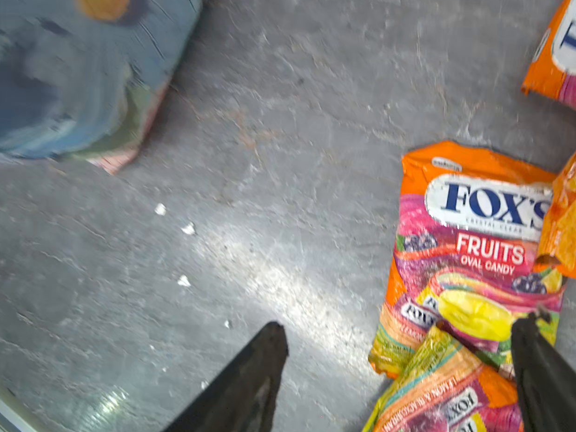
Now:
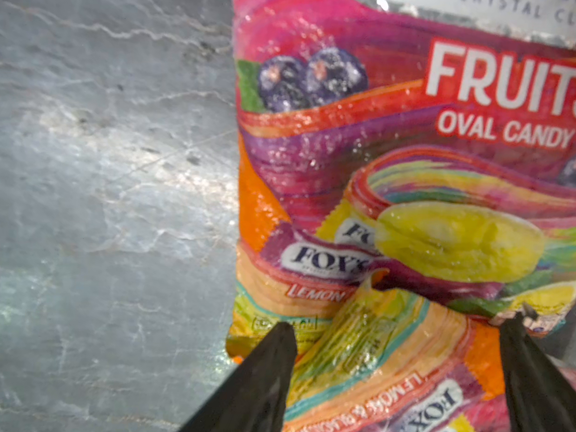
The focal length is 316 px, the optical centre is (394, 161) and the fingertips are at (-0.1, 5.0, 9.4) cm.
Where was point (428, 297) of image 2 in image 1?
[463, 346]
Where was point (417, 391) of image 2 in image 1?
[454, 389]
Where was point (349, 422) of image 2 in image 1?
[421, 403]
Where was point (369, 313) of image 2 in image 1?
[434, 339]
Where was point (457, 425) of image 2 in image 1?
[475, 419]
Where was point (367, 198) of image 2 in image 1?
[436, 286]
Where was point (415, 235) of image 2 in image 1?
[454, 306]
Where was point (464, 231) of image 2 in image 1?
[475, 307]
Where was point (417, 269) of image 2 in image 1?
[457, 327]
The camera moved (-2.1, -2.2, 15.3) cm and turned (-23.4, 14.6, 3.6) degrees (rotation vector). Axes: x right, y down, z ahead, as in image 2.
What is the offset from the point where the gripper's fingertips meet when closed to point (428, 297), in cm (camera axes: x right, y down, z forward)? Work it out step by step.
In image 1: (463, 346)
Lens distortion: small, but non-square pixels can throw off triangulation
Estimated depth ≈ 10.6 cm
Right of the camera ≈ 1.1 cm
Down from the camera ≈ 4.3 cm
From the fingertips = (right, down, depth) − fingertips = (1.1, 4.3, 10.6) − (-0.1, 5.0, 9.4) = (1.2, -0.7, 1.2) cm
Is that point where the fingertips would close? maybe
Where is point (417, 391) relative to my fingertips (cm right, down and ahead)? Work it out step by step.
In image 1: (454, 389)
Lens distortion: small
Without the rotation = (454, 389) rotated by (23.4, -14.6, -3.6) degrees = (377, 227)
Shift in y = 227 − 391 = -164 px
Pixels from centre = 227 − 161 = 66 px
Depth = (focal length × move down − pixels from centre × move ahead) / shift = (316 × (-2.2) − 66 × 15.3) / (-164) = (-695.2 − 1009.8) / (-164) = -1705 / (-164) = 10.4 cm
Right of the camera ≈ 0.7 cm
Down from the camera ≈ 7.1 cm
From the fingertips = (right, down, depth) − fingertips = (0.7, 7.1, 10.4) − (-0.1, 5.0, 9.4) = (0.8, 2.1, 1.0) cm
Is that point where the fingertips would close? no
